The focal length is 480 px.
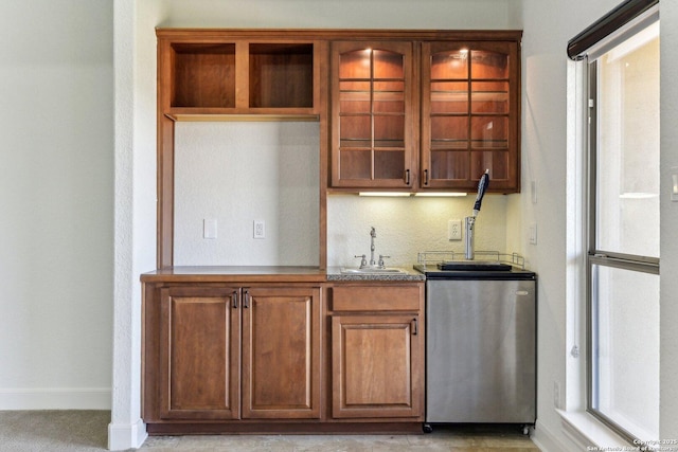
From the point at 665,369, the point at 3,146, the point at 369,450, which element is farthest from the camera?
the point at 3,146

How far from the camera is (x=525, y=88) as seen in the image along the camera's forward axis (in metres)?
2.79

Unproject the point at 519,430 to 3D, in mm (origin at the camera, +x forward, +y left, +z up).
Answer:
(2709, -1013, -1147)

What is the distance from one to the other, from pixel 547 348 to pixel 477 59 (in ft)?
5.54

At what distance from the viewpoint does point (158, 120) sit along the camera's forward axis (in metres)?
2.85

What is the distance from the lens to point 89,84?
3.04 metres

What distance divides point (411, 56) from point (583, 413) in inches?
82.4

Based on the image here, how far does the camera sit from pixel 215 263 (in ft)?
10.3

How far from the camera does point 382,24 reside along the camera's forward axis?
123 inches

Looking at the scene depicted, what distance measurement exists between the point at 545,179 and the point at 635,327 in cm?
88

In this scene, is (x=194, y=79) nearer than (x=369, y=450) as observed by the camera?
No

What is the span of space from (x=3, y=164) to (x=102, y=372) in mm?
1444

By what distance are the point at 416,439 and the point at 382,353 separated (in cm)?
51

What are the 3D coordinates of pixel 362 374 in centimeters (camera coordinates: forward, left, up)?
(260, -13, -80)

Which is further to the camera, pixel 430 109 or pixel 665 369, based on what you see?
pixel 430 109

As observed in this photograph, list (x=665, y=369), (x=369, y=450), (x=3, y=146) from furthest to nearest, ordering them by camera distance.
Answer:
(x=3, y=146) → (x=369, y=450) → (x=665, y=369)

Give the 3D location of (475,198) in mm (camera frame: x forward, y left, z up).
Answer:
(3143, -886, 179)

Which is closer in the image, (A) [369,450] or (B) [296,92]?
(A) [369,450]

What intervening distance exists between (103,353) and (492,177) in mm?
2654

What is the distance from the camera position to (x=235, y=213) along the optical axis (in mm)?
3127

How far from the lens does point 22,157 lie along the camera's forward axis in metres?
3.03

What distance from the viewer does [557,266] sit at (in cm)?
237

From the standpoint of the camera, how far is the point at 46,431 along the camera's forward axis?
2.71 metres
